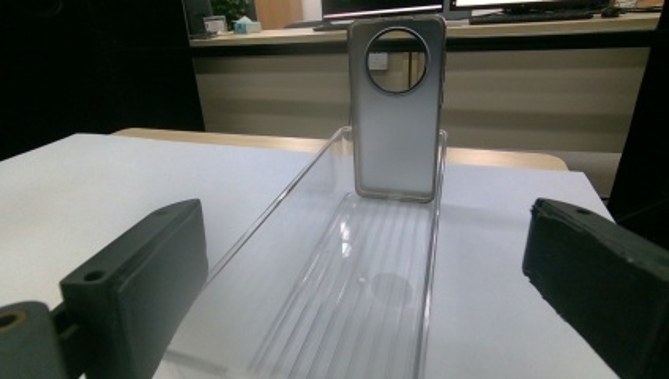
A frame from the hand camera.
Looking at this photo, would you say pixel (635, 116) is nearer to the camera than pixel (455, 330)? no
closest to cam between pixel (352, 87) and pixel (650, 48)? pixel (352, 87)
Length of the straight line joining the grey phone case seen at (395, 111) and pixel (74, 101)? A rough figure will do. 57 inches
What's the range from the camera to the grey phone case seen at (395, 111)? A rough figure will do. 12 inches
What's the depth of pixel (30, 90) in this frame? A rough figure will do. 44 inches
